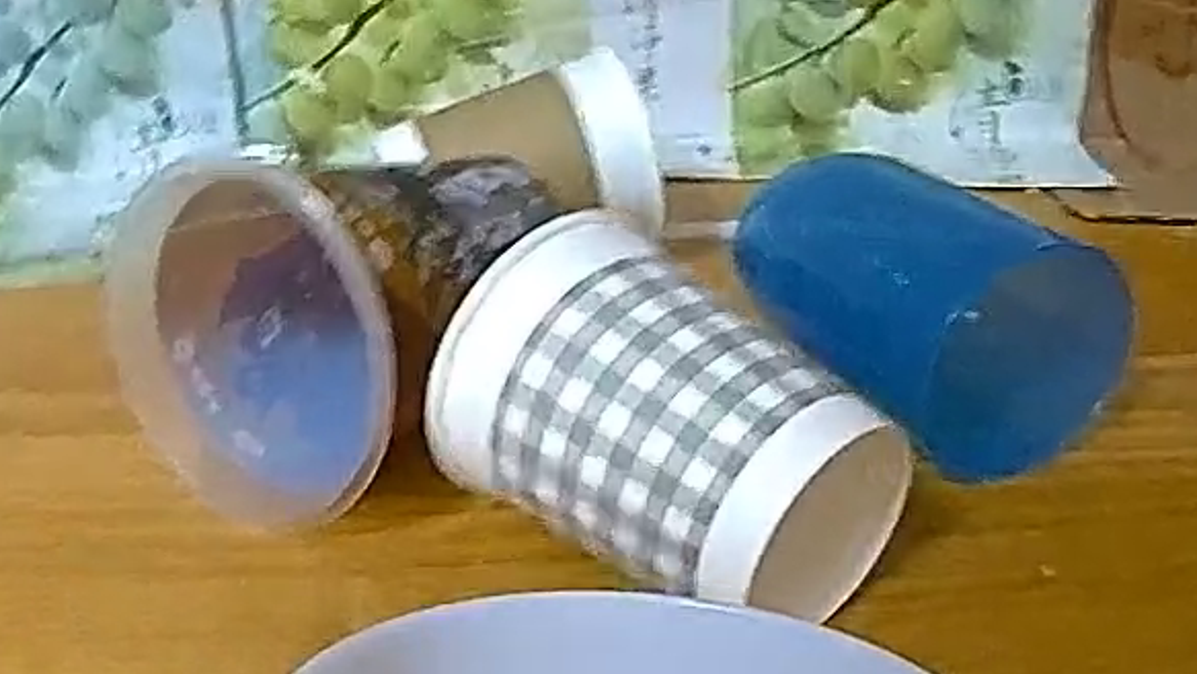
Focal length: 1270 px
If the camera were centred on the blue cup @ (961,317) and should pan to centre the checked paper cup @ (596,391), which pan direction would be an error, right or left?
=> right
Were the checked paper cup @ (596,391) and the blue cup @ (961,317) swapped, would the camera then see the checked paper cup @ (596,391) to the right or left of the blue cup @ (961,317)?
=> right
